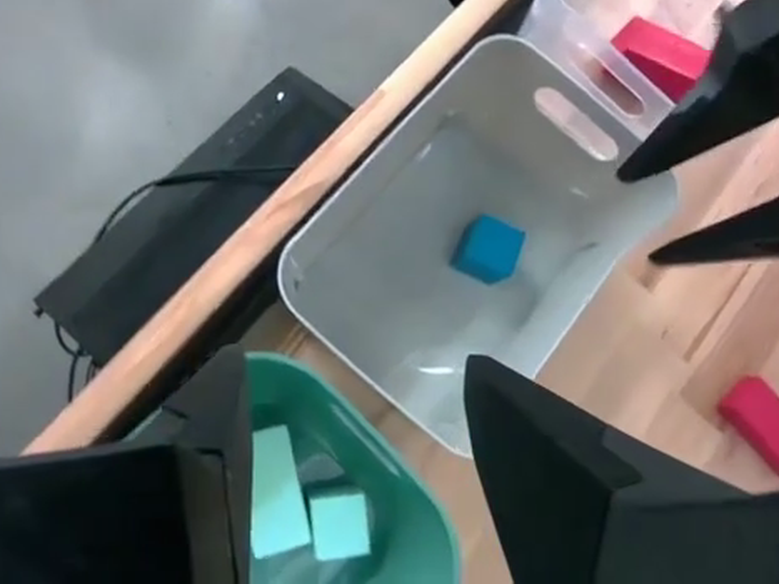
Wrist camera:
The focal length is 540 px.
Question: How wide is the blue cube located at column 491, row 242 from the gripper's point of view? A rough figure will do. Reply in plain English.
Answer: Roughly 3 cm.

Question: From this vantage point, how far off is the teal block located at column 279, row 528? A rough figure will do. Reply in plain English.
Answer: I'd estimate 27 cm.

